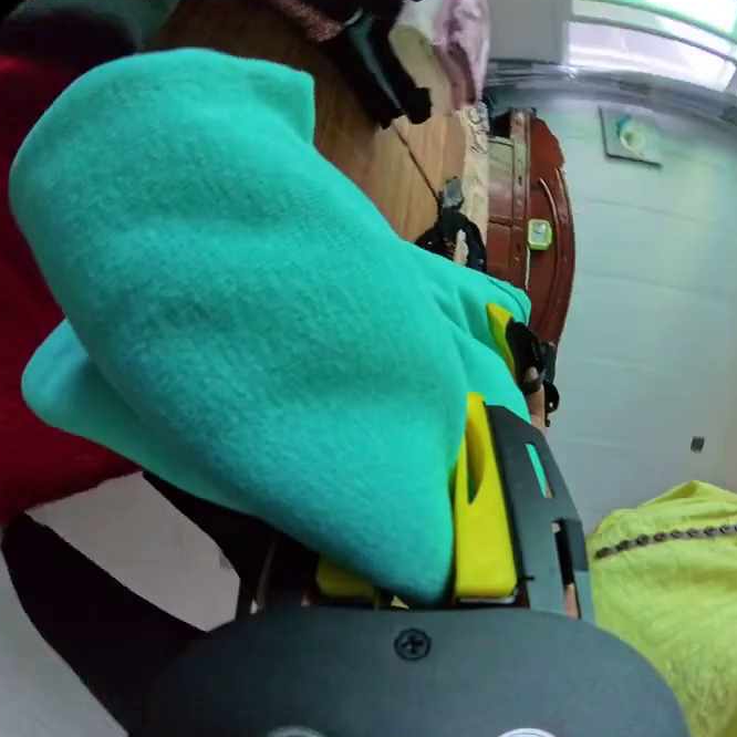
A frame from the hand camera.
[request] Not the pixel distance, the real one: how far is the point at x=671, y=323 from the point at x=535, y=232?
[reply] The distance of the point at x=671, y=323 from the point at x=535, y=232 is about 4.6 feet.
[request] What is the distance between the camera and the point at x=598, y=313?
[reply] Relative to the camera, the point at x=598, y=313 sits at a depth of 6.8 feet.
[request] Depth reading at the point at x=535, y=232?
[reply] The range from the camera to the point at x=535, y=232 is 7.3 feet.
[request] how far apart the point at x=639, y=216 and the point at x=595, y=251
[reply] The real-world distance between the point at x=639, y=216 and the point at x=595, y=251 is approximately 2.0 feet.
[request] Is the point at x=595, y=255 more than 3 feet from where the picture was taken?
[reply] Yes.
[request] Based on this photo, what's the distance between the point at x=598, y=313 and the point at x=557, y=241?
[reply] The direct distance between the point at x=598, y=313 and the point at x=557, y=241 works out to 2.2 feet.
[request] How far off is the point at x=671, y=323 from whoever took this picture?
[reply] Seen from the camera, the point at x=671, y=323 lies at a depth of 5.8 feet.
